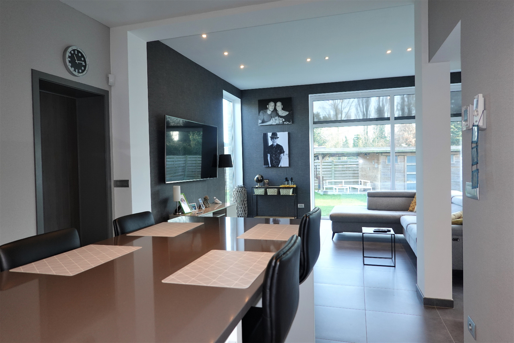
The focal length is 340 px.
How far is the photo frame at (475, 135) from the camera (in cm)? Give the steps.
Edges: (476, 124), (474, 143)
True size: about 10.1 cm
Apparent size = sqrt((476 - 474)^2 + (143 - 124)^2) = 19 px
Depth = focal length * true size / apparent size = 340 * 10.1 / 19 = 180.7 cm
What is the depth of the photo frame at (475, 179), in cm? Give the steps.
Edges: (475, 168), (474, 188)
True size: about 10.6 cm
Apparent size = sqrt((475 - 474)^2 + (188 - 168)^2) = 20 px
Depth = focal length * true size / apparent size = 340 * 10.6 / 20 = 180.2 cm
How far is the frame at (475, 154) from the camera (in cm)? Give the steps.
Edges: (474, 143), (475, 164)
True size: about 10.9 cm
Apparent size = sqrt((475 - 474)^2 + (164 - 143)^2) = 21 px
Depth = focal length * true size / apparent size = 340 * 10.9 / 21 = 176.5 cm
